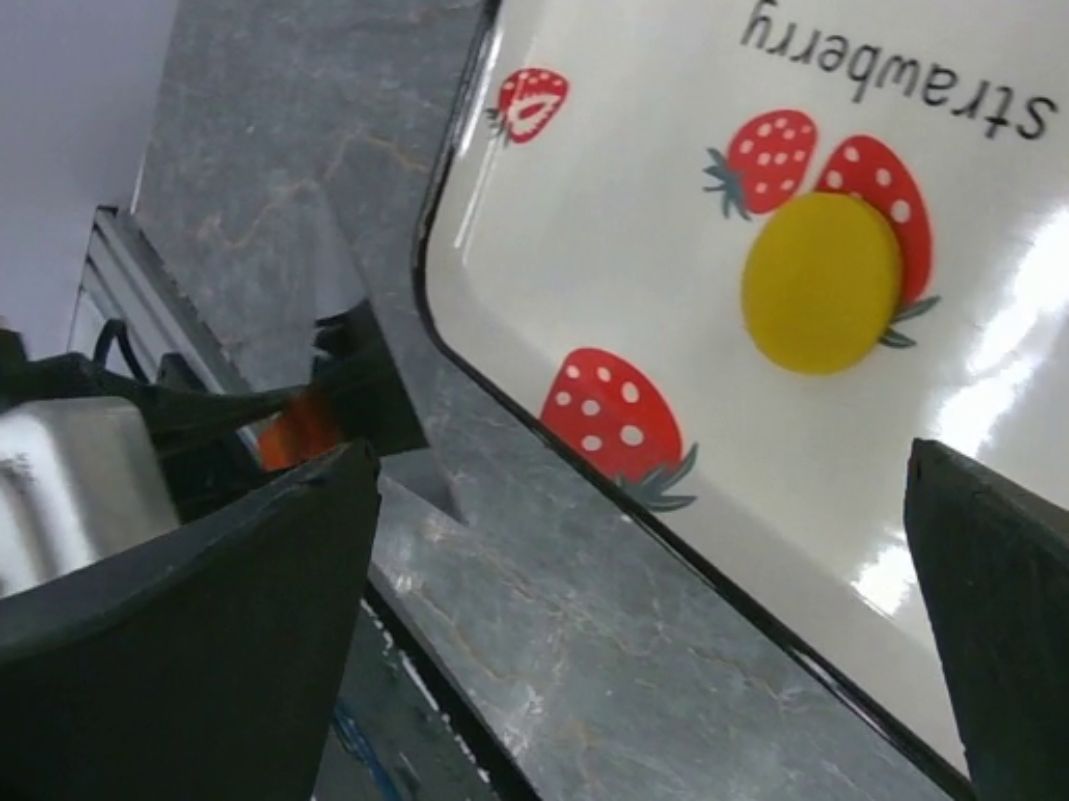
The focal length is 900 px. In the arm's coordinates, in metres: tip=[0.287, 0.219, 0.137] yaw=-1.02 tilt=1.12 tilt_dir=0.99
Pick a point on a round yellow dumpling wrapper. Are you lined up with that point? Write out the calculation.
Round yellow dumpling wrapper: at (825, 254)
Where the gripper would land if it went straight down: (951, 442)
Gap right in the image ≈ -0.034 m
Gap up in the image ≈ 0.055 m
Image right, in the arm's axes = (cos(yaw), sin(yaw)) = (cos(-1.02), sin(-1.02)) = (0.523, -0.852)
Image up, in the arm's axes = (-sin(yaw), cos(yaw)) = (0.852, 0.523)
Move = gap right * image right + gap up * image up = -0.034 * (0.523, -0.852) + 0.055 * (0.852, 0.523) = (0.029, 0.058) m
Target = tip + move = (0.287, 0.219) + (0.029, 0.058) = (0.316, 0.277) m
Distance to move = sqrt(0.029^2 + 0.058^2) = 0.065 m
Lined up (within 0.02 m)? 0.065 >= 0.02, so no
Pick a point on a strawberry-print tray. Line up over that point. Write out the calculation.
Strawberry-print tray: at (796, 21)
Where the gripper would land if it went straight down: (951, 442)
Gap right in the image ≈ -0.045 m
Gap up in the image ≈ 0.131 m
Image right, in the arm's axes = (cos(yaw), sin(yaw)) = (cos(-1.02), sin(-1.02)) = (0.523, -0.852)
Image up, in the arm's axes = (-sin(yaw), cos(yaw)) = (0.852, 0.523)
Move = gap right * image right + gap up * image up = -0.045 * (0.523, -0.852) + 0.131 * (0.852, 0.523) = (0.088, 0.107) m
Target = tip + move = (0.287, 0.219) + (0.088, 0.107) = (0.375, 0.326) m
Distance to move = sqrt(0.088^2 + 0.107^2) = 0.139 m
Lined up already (within 0.02 m)? 0.139 >= 0.02, so no
